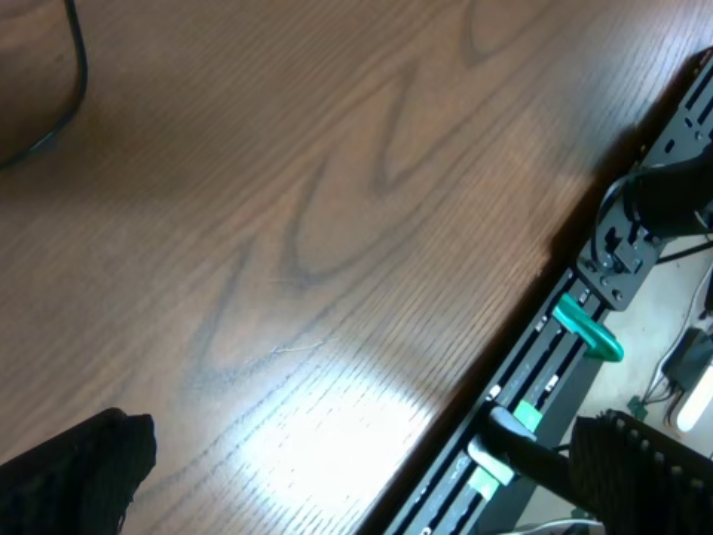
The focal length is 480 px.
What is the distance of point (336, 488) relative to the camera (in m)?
0.353

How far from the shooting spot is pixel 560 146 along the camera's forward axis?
430 millimetres

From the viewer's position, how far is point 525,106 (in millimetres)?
419

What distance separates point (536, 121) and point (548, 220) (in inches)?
3.49

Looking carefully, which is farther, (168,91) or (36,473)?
(168,91)

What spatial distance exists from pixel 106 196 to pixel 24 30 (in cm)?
11.2

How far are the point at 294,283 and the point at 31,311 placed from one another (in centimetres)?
16.4

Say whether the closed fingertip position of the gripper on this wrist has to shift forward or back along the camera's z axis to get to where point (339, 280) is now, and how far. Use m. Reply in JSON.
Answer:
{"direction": "forward", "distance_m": 0.264}

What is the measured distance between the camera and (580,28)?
442 mm

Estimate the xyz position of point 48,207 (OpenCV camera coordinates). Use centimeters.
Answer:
(-19.2, -3.7, 30.2)

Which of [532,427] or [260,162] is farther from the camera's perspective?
[532,427]

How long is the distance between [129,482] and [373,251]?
281 millimetres

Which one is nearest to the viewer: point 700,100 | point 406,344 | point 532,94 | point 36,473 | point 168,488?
point 36,473

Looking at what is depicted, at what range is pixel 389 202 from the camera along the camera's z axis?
0.375 metres

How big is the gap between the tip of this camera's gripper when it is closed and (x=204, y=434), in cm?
26.5

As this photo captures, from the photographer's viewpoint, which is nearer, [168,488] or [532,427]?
[168,488]

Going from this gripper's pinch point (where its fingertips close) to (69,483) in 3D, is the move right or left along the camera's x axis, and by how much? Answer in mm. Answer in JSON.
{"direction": "left", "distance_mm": 47}

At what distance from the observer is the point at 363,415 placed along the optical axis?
36.2cm

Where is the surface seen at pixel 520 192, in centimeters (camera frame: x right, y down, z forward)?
(14.2, -6.5, 41.4)

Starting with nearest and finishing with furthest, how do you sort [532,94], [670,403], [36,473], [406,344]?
1. [36,473]
2. [406,344]
3. [532,94]
4. [670,403]

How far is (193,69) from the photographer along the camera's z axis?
0.332m

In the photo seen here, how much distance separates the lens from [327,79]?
36.2cm

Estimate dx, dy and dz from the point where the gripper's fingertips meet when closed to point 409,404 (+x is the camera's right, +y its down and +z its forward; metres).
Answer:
(0.040, 0.073, 0.279)

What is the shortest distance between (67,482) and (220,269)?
10.31 inches

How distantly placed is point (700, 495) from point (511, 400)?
33.1 centimetres

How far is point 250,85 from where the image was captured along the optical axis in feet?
1.129

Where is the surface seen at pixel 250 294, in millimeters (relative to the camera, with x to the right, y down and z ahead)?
(-74, 19, 339)
